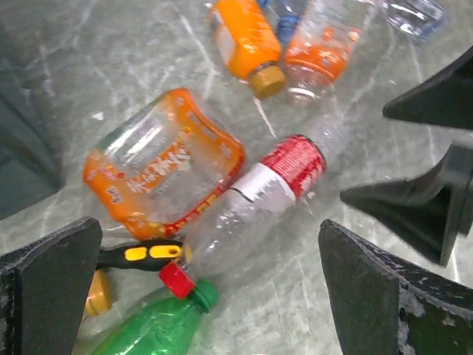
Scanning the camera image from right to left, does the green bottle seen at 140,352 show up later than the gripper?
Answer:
yes
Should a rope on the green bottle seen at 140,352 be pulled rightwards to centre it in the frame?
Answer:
yes
